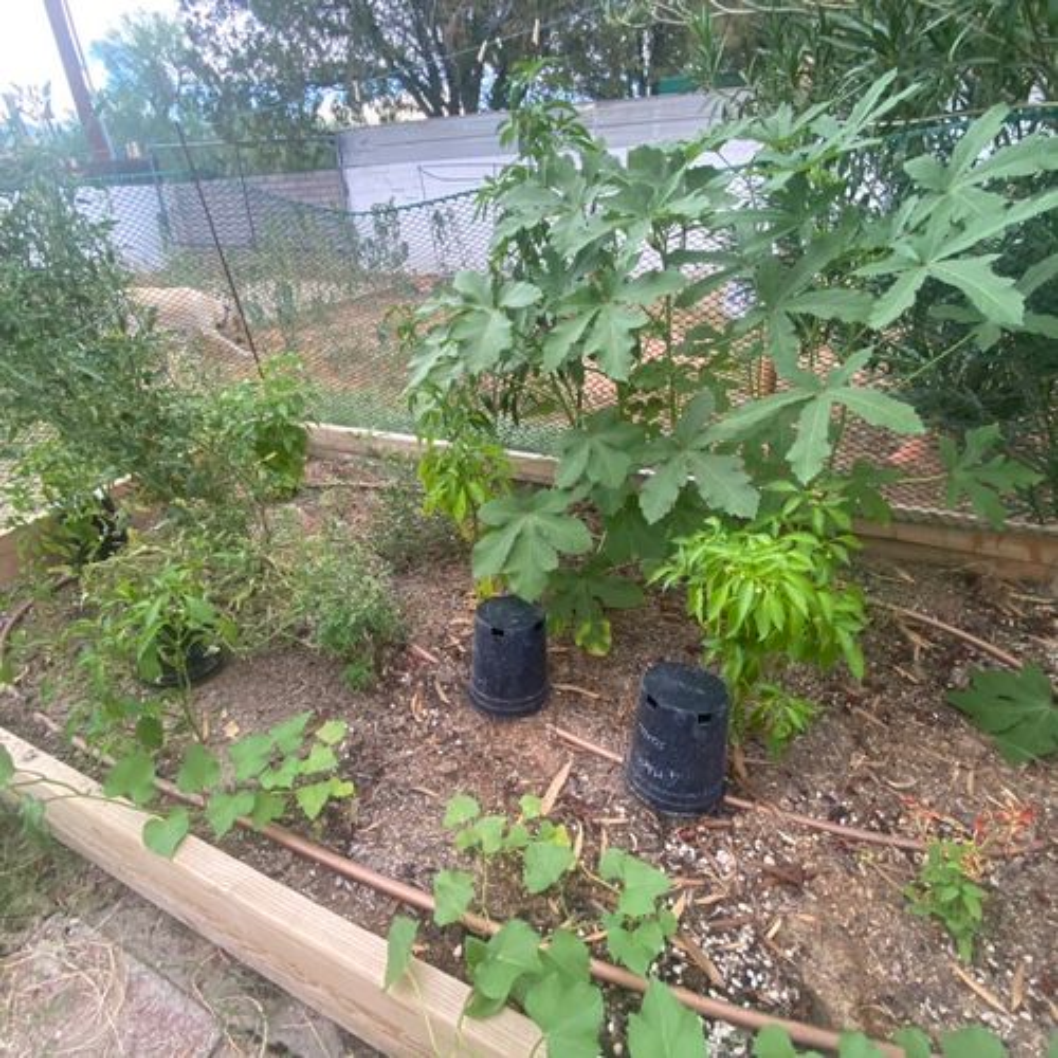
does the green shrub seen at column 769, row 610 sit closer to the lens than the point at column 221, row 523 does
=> Yes.
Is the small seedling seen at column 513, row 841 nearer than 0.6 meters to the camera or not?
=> No.
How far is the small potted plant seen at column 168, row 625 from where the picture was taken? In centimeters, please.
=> Roughly 121.2 centimeters.
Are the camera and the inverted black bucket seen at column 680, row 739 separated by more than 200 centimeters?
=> No.
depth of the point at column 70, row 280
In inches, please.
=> Roughly 53.8 inches.
